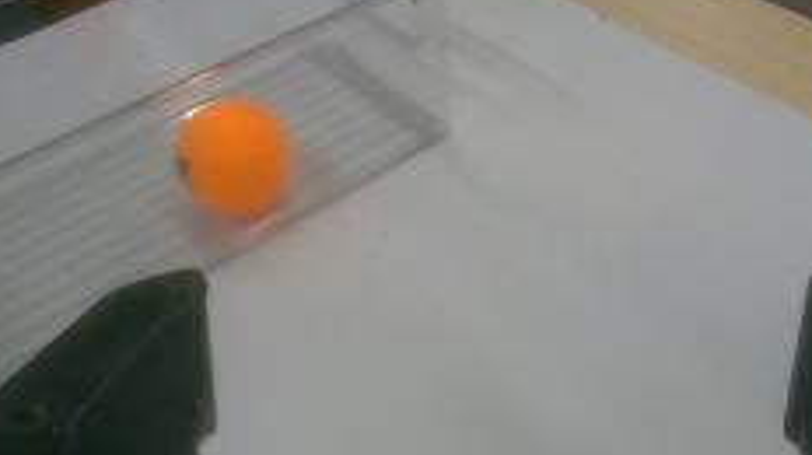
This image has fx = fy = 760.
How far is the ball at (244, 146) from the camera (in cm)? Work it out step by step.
True span ~ 4.0 cm
Edge pixels: (194, 197), (275, 116)
Apparent span = sqrt((275 - 194)**2 + (197 - 116)**2) = 115 px
Distance from the camera = focal length * true span / apparent span = 760 * 4.0 / 115 = 26.4 cm
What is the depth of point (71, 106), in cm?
30.2
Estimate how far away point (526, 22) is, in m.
0.37
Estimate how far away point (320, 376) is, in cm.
23.9
